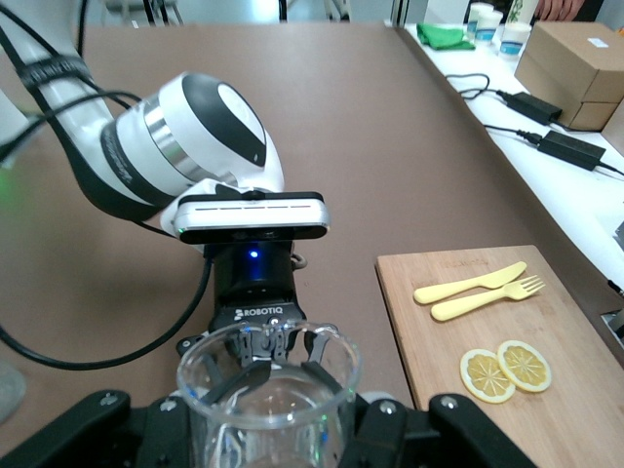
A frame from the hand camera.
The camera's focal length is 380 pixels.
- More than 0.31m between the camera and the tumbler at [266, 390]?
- No
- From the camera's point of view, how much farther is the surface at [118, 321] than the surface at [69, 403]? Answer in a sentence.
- Along the optical axis, the surface at [118, 321] lies beyond the surface at [69, 403] by 0.069m.
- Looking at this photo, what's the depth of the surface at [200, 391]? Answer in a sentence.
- From the viewpoint of this photo, the surface at [200, 391] is 0.125m away.
